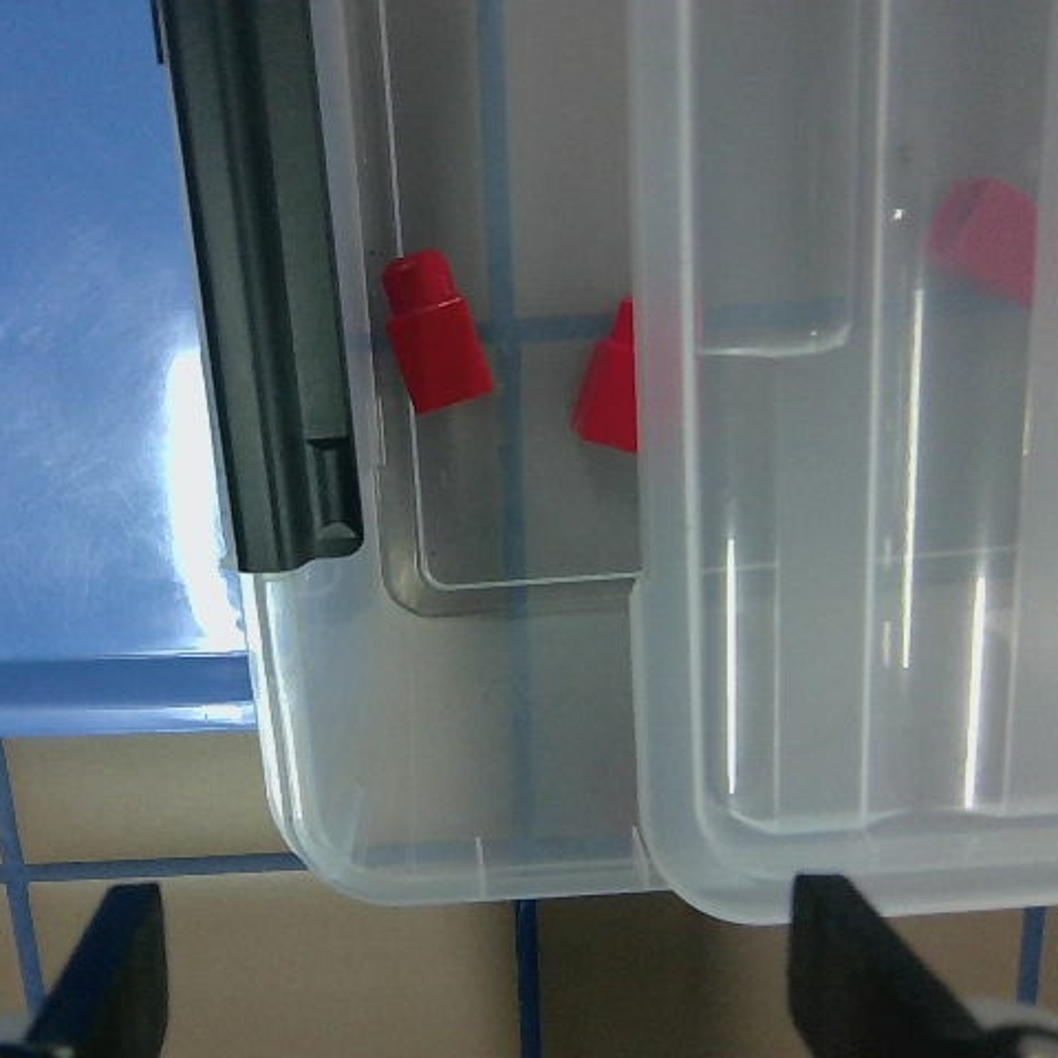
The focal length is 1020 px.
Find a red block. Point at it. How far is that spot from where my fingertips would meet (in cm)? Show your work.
Where the fingertips would meet: pixel (470, 899), depth ≈ 16.0 cm
Red block: pixel (433, 331), depth ≈ 37.5 cm
Ahead = object depth - fingertip depth = 37.5 - 16.0 = 21.5 cm
Right of the fingertips ≈ 0.3 cm
Down from the fingertips ≈ -13.1 cm
Straight-line distance = √(ahead² + right² + down²) = √(21.5² + 0.3² + (-13.1)²) = 25.2 cm
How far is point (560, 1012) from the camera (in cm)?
49.2
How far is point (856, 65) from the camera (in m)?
0.383
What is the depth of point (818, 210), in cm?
39.7
